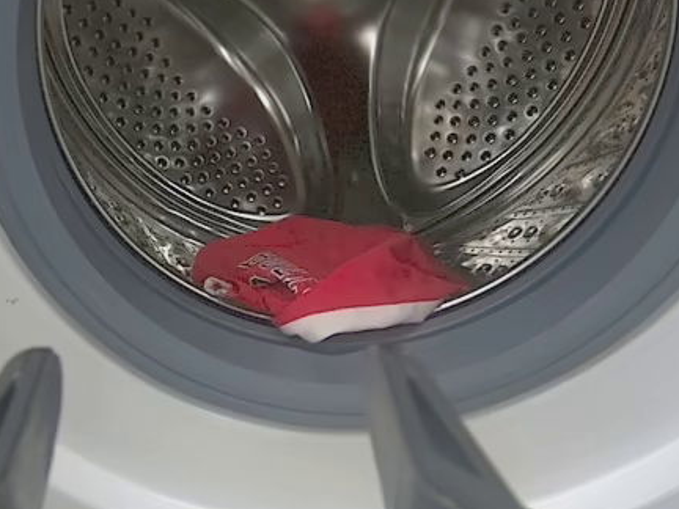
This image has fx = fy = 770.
Q: What's the depth to point (322, 498)?
A: 43.1 centimeters
Q: Say how far point (497, 396) is from point (21, 117).
A: 26.1 centimeters
Q: Could you estimate how far point (673, 223) is from the camera?
A: 36.4 centimeters
Q: Of point (414, 209) and point (497, 396), which one is farther from the camera?
A: point (414, 209)
